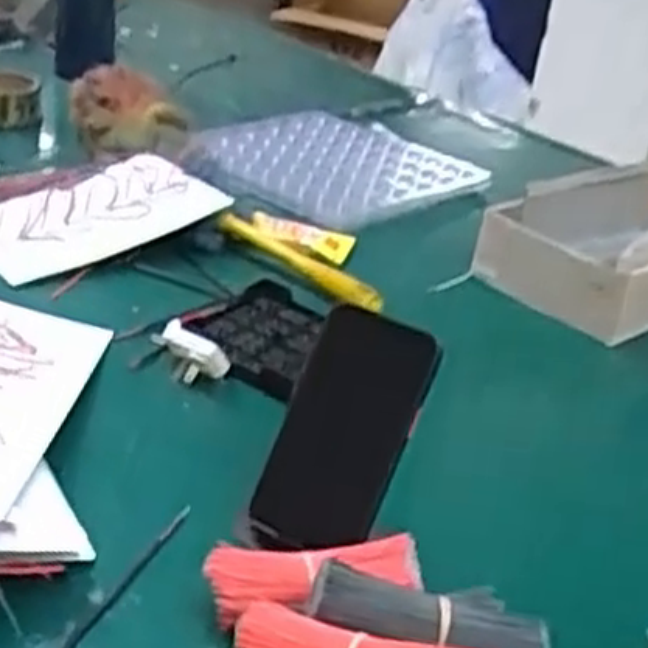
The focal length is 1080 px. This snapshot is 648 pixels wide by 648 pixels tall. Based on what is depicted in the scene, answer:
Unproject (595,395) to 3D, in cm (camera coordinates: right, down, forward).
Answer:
(23.3, 6.2, 97.4)

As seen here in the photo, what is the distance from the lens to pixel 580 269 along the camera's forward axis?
93.6 cm

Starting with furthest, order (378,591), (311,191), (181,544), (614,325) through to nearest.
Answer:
1. (311,191)
2. (614,325)
3. (181,544)
4. (378,591)

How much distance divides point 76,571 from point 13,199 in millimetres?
520

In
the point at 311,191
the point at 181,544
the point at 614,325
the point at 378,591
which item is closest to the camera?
the point at 378,591

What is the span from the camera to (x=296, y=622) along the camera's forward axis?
1.743 ft

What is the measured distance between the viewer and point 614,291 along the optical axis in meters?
0.922

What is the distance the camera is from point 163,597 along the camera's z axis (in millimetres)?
603

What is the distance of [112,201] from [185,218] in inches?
2.94

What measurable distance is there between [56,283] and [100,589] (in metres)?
0.355

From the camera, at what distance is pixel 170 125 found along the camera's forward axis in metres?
1.145

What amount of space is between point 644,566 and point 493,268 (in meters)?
0.289

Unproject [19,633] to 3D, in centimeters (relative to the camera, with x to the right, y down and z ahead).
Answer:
(-16.4, 16.7, 56.5)

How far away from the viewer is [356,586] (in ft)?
1.824

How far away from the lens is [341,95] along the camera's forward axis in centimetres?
147.1

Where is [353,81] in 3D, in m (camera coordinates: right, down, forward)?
(0.038, -0.326, 1.486)

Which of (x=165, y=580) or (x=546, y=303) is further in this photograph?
(x=546, y=303)

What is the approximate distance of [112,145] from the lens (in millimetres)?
1157

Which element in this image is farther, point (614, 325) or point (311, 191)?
point (311, 191)

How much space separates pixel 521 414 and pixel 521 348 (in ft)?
0.194

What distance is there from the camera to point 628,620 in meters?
0.968

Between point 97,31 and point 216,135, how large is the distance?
1.339 ft

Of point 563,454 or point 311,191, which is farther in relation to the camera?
point 311,191
